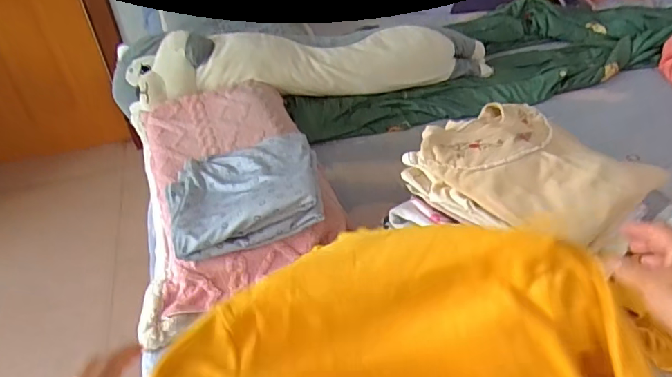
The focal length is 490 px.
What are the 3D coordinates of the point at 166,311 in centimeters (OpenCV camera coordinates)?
(-26.7, 19.4, 77.6)

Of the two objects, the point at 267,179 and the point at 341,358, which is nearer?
the point at 341,358

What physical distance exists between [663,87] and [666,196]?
1.510ft

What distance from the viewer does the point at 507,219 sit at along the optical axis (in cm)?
68.8

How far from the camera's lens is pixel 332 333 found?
0.507 metres

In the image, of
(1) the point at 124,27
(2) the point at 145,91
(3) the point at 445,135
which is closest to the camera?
(3) the point at 445,135

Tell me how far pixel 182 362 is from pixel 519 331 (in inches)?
13.53

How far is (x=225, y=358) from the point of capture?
50.8 cm

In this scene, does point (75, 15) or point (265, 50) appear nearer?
point (265, 50)

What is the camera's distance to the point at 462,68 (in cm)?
133.7

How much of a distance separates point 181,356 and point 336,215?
0.386 metres

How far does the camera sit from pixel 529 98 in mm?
1292

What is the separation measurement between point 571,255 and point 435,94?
0.857 metres

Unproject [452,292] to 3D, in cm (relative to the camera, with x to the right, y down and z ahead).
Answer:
(11.9, 10.7, 50.3)

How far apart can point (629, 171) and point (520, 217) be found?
0.171 m

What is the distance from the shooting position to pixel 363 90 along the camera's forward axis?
49.03 inches

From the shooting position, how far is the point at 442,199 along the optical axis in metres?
0.746

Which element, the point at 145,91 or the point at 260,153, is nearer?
the point at 260,153

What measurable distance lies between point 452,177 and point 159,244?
527mm

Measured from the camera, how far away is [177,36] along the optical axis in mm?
1181

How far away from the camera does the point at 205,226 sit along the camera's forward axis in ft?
2.581

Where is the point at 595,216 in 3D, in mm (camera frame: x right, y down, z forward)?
(341, 37, 644)

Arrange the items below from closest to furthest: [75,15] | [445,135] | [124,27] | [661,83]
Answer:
[445,135] < [661,83] < [124,27] < [75,15]
